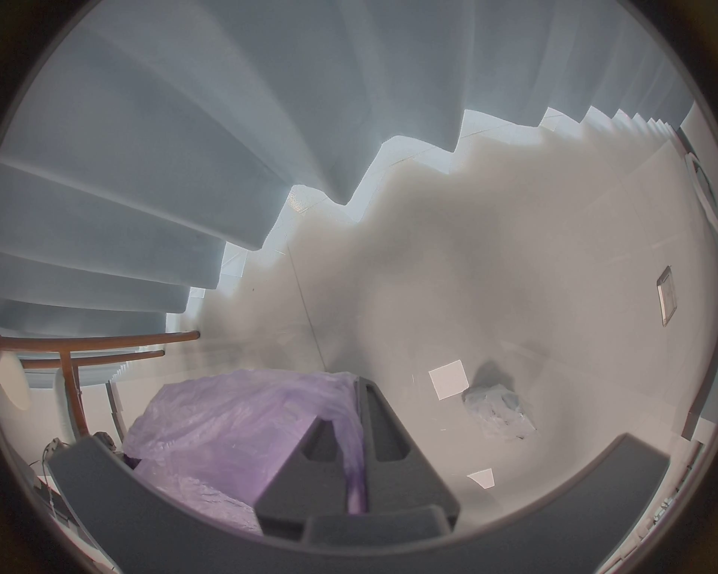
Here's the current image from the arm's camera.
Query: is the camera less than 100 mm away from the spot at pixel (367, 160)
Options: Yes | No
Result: No
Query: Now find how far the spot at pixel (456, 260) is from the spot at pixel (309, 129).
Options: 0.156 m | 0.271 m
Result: 0.271 m
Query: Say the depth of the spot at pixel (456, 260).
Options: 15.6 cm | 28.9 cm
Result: 28.9 cm
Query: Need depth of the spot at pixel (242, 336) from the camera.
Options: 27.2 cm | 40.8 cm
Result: 40.8 cm
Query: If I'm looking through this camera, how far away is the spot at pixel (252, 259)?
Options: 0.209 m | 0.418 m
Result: 0.418 m
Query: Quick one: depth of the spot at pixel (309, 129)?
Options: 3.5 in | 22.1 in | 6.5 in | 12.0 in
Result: 6.5 in
